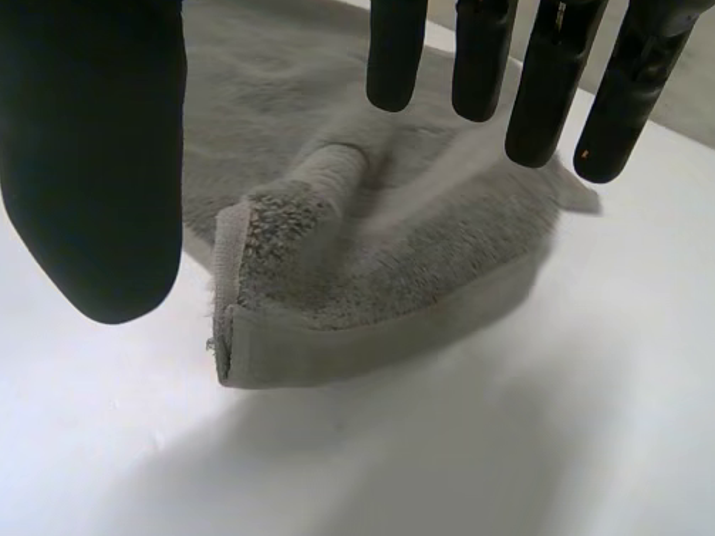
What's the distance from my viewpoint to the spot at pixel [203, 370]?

approx. 14.5 inches

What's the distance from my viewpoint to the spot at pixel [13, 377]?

approx. 14.0 inches

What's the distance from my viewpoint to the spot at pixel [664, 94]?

approx. 23.8 inches

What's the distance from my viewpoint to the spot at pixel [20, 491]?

approx. 12.3 inches

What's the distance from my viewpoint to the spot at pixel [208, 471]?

approx. 12.8 inches

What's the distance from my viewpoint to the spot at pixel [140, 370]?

approx. 14.4 inches

